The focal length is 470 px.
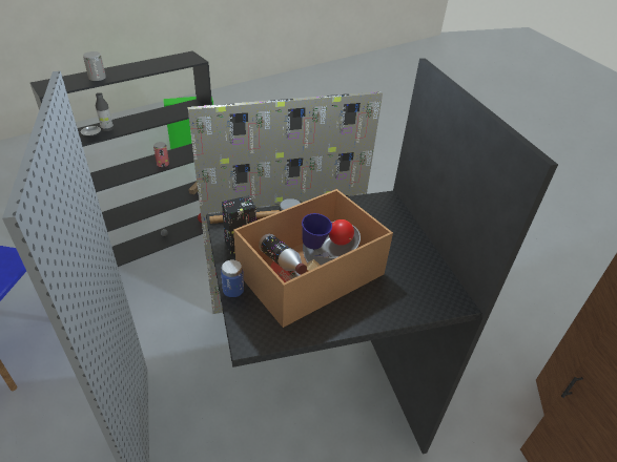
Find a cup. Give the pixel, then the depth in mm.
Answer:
(315, 227), 1427 mm

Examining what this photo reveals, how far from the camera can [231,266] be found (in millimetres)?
1339

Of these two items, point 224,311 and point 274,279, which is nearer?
point 274,279

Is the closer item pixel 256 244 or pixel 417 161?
pixel 256 244

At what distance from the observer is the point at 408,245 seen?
160.1cm

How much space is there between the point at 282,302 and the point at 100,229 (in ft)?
2.229

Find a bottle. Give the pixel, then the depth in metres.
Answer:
(282, 254), 1.320 metres

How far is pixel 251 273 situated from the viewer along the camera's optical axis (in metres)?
1.359

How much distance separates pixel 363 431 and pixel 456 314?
880mm

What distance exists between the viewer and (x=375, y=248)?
1370 mm

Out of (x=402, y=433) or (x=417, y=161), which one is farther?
(x=402, y=433)

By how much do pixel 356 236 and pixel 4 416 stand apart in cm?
169.3

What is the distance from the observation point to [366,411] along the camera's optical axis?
2065 mm

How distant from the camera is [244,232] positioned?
1.379m

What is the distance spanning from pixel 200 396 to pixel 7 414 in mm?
801

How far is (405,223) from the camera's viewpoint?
1.692 meters

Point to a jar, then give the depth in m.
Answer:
(232, 278), 1.328 m

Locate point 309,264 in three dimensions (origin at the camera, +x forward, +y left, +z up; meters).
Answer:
(1.362, -0.003, -0.096)

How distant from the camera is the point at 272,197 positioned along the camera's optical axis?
6.734ft

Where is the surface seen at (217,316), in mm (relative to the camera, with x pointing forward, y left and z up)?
(2414, 468, -440)

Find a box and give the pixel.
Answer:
(237, 217)
